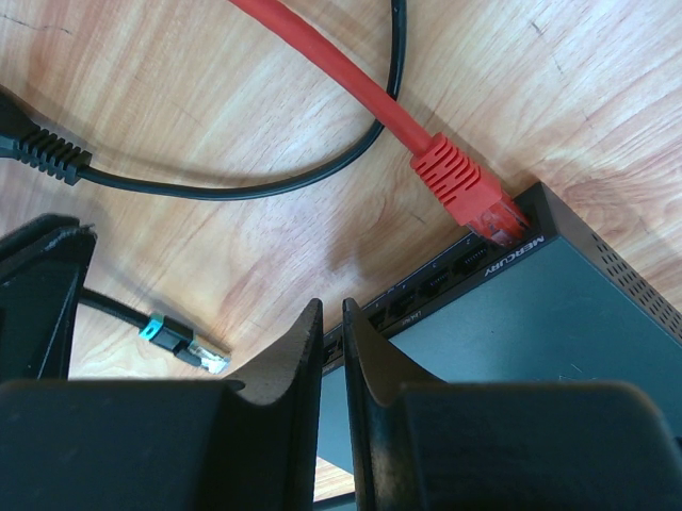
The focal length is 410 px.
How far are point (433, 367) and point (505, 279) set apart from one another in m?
0.043

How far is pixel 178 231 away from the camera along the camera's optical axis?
154mm

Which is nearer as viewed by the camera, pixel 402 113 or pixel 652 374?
pixel 402 113

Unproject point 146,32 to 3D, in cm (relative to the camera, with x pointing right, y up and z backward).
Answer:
(-5.0, 5.9, -10.8)

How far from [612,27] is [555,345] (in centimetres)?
8.2

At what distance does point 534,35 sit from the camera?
0.304 ft

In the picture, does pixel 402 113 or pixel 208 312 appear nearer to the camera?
pixel 402 113

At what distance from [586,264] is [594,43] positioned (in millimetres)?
51

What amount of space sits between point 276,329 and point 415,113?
0.112 meters

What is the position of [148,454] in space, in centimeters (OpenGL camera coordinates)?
(-1.4, -1.5, -3.0)

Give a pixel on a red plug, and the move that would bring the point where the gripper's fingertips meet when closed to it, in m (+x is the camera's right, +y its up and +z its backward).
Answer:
(466,194), offset (0.033, 0.035, 0.047)

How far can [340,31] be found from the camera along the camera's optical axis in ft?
0.327

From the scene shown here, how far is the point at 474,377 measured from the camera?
0.134m

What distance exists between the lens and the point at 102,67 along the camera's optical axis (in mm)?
117

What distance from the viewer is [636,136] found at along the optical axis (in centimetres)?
10.2

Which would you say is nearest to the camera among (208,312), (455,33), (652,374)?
(455,33)

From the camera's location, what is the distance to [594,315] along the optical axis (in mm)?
109

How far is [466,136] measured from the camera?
0.111 metres
